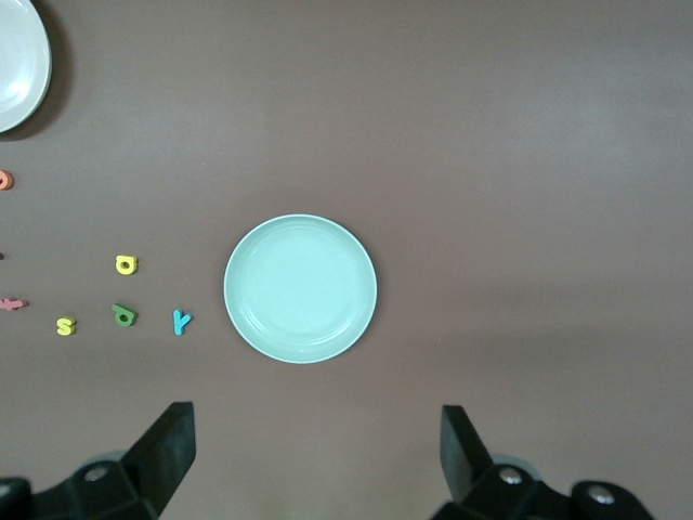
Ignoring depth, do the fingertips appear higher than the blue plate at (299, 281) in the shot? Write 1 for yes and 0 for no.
0
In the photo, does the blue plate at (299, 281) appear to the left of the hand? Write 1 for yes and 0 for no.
1
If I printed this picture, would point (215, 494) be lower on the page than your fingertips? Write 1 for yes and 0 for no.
1
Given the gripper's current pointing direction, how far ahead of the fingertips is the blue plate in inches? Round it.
Approximately 16 in
